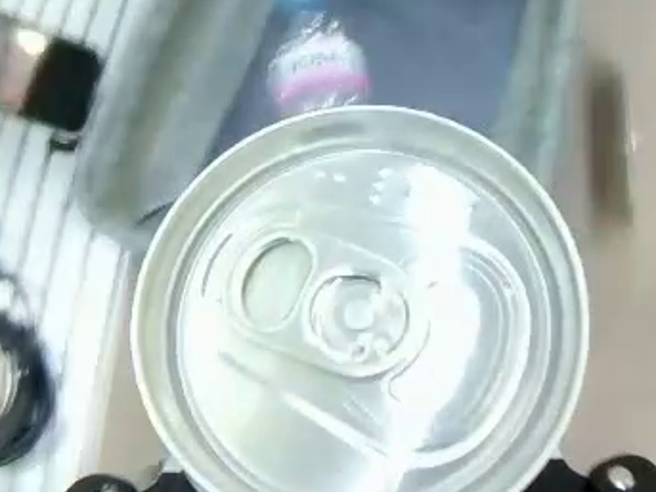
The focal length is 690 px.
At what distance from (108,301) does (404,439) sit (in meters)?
0.494

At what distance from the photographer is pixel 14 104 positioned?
47.8 cm

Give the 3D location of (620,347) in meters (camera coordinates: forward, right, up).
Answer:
(0.370, 0.166, -0.059)

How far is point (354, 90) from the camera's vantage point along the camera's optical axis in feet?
1.334

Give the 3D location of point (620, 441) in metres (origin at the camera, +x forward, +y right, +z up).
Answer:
(0.357, 0.163, -0.111)

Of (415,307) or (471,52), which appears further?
(471,52)

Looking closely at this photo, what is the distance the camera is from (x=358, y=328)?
8.7cm

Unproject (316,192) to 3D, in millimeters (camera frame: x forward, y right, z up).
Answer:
(93, -2, 7)

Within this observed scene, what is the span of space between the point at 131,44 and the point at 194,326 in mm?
314

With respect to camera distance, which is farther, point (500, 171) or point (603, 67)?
point (603, 67)

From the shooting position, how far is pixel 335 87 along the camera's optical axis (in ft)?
1.331

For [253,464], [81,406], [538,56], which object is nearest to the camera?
[253,464]

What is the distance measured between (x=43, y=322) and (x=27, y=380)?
52 mm

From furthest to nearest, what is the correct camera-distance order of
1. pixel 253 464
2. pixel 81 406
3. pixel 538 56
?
pixel 81 406, pixel 538 56, pixel 253 464

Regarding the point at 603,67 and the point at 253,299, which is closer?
the point at 253,299

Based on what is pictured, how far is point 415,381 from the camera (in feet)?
0.279

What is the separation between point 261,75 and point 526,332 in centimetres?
35.8

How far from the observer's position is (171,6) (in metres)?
0.377

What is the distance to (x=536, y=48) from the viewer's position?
0.411 meters

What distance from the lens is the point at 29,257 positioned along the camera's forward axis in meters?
0.556

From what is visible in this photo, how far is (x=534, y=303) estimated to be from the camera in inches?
3.43
